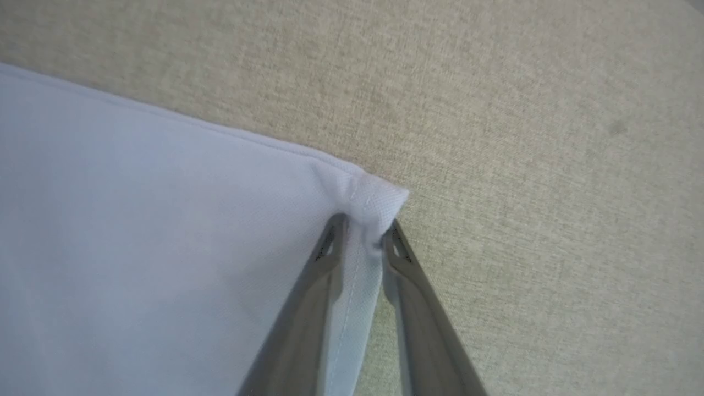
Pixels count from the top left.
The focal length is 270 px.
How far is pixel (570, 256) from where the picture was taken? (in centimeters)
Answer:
About 12.4cm
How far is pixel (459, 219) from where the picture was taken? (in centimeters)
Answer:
About 11.4cm
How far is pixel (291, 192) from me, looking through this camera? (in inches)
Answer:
About 3.9in
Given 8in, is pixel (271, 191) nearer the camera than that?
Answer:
Yes
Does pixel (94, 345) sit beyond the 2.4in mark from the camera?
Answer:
Yes
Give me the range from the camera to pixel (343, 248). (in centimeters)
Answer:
About 8.8cm
